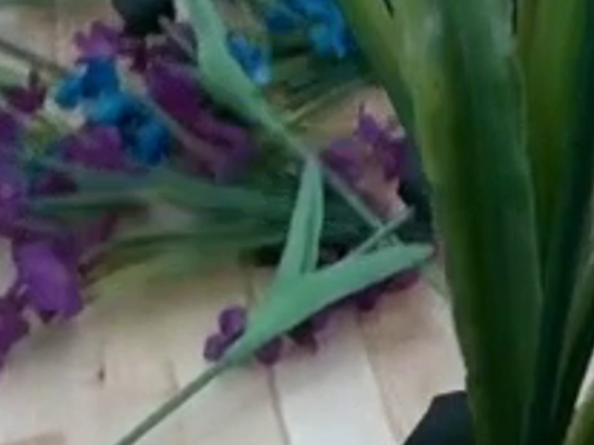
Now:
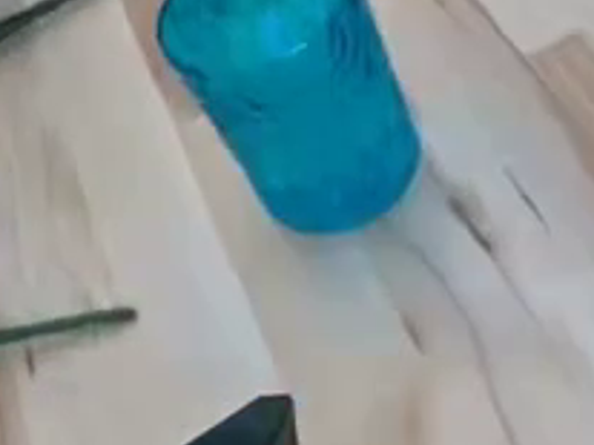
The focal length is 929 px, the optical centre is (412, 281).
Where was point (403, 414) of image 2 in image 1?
out of view
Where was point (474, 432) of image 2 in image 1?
out of view
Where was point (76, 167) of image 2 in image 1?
hidden
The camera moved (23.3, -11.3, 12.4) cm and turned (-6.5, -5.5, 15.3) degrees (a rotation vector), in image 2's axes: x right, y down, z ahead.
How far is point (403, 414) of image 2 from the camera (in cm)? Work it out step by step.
Match in image 1: out of view, so can't triangulate
Estimated depth ≈ 29.1 cm
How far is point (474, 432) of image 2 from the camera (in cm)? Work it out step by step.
Match in image 1: out of view, so can't triangulate
Estimated depth ≈ 28.2 cm
